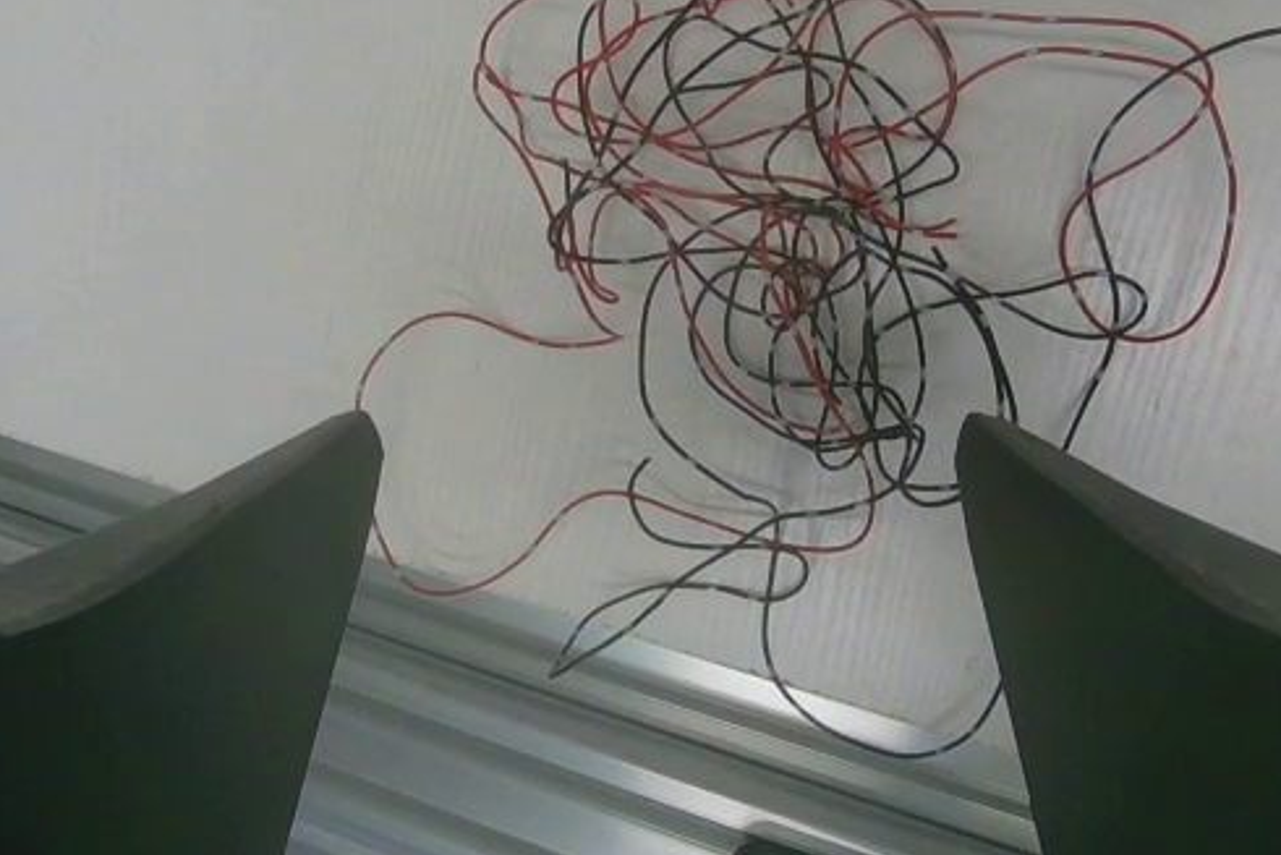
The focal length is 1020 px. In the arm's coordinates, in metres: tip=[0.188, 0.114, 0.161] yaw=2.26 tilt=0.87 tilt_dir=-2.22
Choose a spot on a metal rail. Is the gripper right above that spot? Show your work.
Metal rail: at (508, 733)
Going straight down, the gripper lands at: (798, 366)
Offset right in the image ≈ -0.096 m
Offset up in the image ≈ -0.123 m
Image right, in the arm's axes = (cos(yaw), sin(yaw)) = (cos(2.26), sin(2.26)) = (-0.636, 0.772)
Image up, in the arm's axes = (-sin(yaw), cos(yaw)) = (-0.772, -0.636)
Move = offset right × image right + offset up × image up = -0.096 × (-0.636, 0.772) + (-0.123) × (-0.772, -0.636) = (0.156, 0.004) m
Goal = tip + move = (0.188, 0.114) + (0.156, 0.004) = (0.344, 0.118) m
Distance to move = √(0.156² + 0.004²) = 0.156 m
Lined up (within 0.02 m)? 0.156 ≥ 0.02, so no
